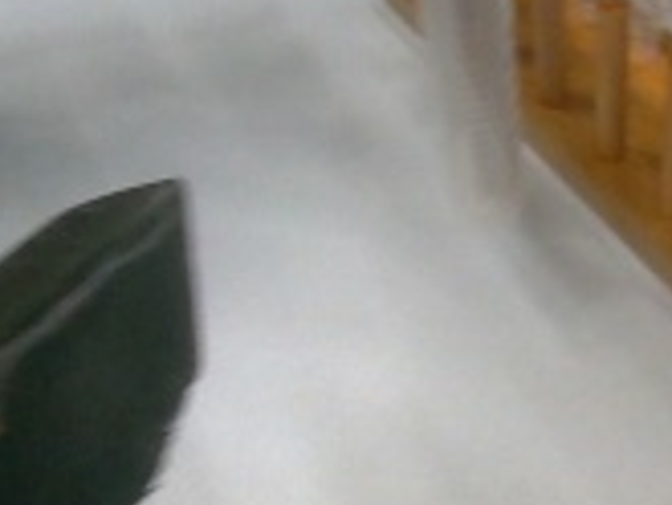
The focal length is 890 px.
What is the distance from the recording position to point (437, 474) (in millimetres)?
232

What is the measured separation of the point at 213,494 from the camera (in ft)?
0.799

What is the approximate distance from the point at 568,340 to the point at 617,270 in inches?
1.12

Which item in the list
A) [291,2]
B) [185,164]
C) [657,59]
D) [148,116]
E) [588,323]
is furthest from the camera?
[291,2]

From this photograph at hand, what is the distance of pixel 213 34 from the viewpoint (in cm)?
37.0

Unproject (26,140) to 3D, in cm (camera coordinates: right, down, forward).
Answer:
(-11.1, -4.2, 35.0)

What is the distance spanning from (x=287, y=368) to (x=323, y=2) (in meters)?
0.175

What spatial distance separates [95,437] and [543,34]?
0.222 m

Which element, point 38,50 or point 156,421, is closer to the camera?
point 156,421

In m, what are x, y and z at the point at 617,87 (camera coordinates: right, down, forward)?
(0.081, -0.047, 0.243)

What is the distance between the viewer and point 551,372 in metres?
0.242

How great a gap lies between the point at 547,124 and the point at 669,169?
5.7cm

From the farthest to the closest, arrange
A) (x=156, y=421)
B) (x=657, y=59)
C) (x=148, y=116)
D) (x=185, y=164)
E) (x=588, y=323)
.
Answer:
(x=148, y=116), (x=185, y=164), (x=657, y=59), (x=588, y=323), (x=156, y=421)

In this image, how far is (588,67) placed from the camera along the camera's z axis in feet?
0.964

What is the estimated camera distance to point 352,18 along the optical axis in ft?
1.185

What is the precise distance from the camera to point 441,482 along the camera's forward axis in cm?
23.1

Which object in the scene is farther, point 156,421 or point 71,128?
point 71,128

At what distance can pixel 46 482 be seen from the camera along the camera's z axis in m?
0.070

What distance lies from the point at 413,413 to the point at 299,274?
0.204ft

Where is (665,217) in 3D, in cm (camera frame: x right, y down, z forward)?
(9.6, -1.0, 24.7)

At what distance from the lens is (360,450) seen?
24.2 centimetres

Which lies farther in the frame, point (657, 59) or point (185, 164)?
point (185, 164)

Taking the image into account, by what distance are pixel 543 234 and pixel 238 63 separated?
149 millimetres
